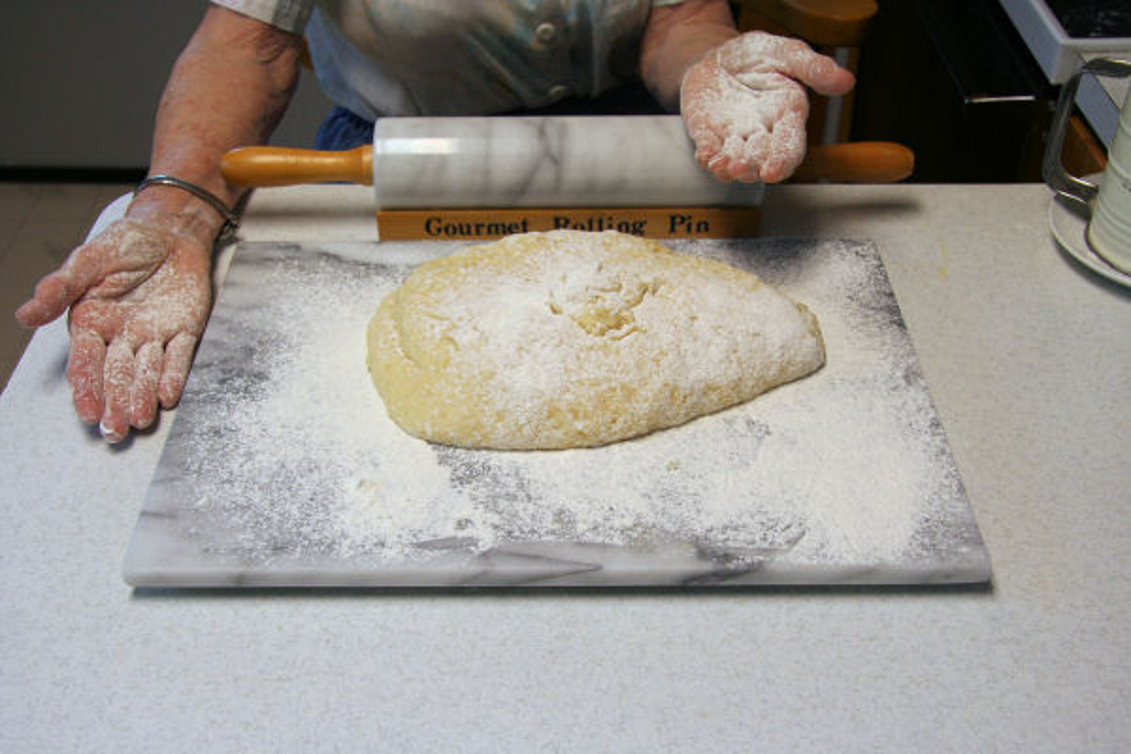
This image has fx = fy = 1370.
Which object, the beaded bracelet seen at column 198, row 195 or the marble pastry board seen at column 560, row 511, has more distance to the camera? The beaded bracelet lies farther out.
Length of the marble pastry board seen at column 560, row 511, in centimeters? My estimate is 42.9 cm.
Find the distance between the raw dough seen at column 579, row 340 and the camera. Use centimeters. Somewhere near 77.4 cm.
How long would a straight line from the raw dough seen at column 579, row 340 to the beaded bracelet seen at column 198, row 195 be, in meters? I'd say 0.302 m.
